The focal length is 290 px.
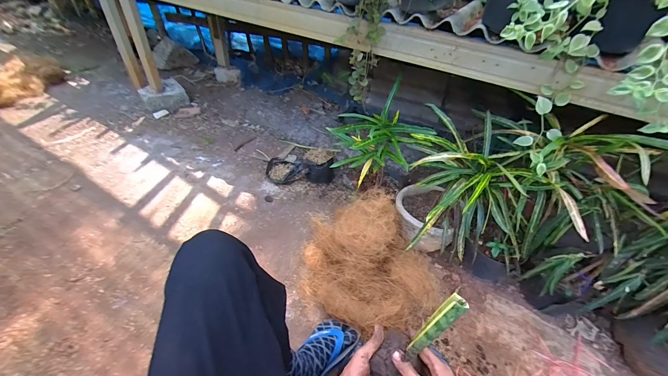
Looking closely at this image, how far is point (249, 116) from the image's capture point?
1485mm

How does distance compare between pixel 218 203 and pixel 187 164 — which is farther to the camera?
pixel 187 164

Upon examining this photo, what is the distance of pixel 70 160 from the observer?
1202 mm

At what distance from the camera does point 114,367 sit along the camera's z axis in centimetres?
68.0

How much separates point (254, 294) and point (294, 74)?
5.590ft

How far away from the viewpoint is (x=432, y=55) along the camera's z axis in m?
0.732

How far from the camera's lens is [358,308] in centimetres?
72.9

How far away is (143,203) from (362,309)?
0.871 meters

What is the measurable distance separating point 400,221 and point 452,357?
37.5 cm

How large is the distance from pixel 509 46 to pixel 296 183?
0.805m

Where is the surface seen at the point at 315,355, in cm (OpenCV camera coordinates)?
(-4.2, 38.3, 65.0)

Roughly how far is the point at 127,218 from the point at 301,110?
945 millimetres

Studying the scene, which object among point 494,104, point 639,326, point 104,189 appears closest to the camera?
point 639,326

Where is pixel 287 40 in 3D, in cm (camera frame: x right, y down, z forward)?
(-29.4, -92.6, 178.7)

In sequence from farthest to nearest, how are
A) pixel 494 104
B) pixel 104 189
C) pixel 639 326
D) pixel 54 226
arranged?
pixel 494 104 → pixel 104 189 → pixel 54 226 → pixel 639 326

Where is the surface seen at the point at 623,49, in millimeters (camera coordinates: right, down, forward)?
(573, -273, 564)

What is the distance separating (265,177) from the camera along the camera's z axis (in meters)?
1.178

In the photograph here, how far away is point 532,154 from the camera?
1.901ft

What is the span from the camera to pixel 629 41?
55.2 cm

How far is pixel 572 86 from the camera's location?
1.955ft

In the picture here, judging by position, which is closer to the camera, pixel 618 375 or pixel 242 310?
pixel 242 310

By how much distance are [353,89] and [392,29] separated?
0.190 meters
